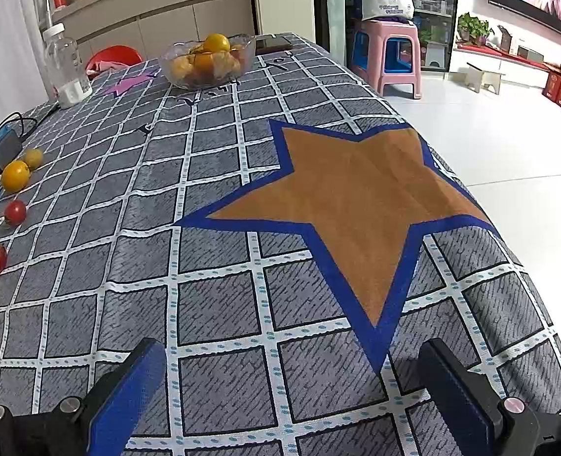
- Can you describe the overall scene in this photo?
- A table covered with a grey cloth fills most of the view, with a large brown star outlined in blue on it. A clear bowl of orange fruit and a clear bottle stand toward the far end, and more round fruits lie along the left edge. Beyond the table are a pale tiled floor and some stools, while the gripper's two fingers show at the bottom.
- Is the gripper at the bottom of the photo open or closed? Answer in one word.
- Open
- Does the gap between the lens and the big brown star at <352, 202> exceed 24cm? True or false?
- false
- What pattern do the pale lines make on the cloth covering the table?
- They cross each other to form a grid of squares.
- Say whether point <307, 413> is located less than 17cm from the camera that shot this. True or false?
- true
- If I'm looking through this camera, how far away is point <121, 435>? No need to be exact.
- 6cm
- Depth of point <338, 244> from the viewer? No need to be exact.
- 15cm
